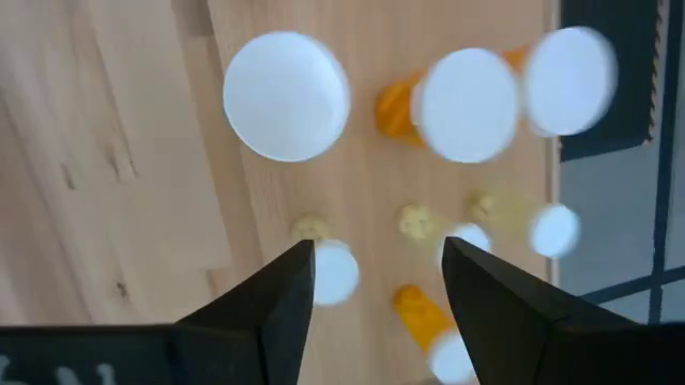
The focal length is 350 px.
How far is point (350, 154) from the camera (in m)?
0.198
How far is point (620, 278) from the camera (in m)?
1.480
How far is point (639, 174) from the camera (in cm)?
138.1
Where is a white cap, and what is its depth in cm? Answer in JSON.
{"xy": [286, 87], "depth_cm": 12.0}
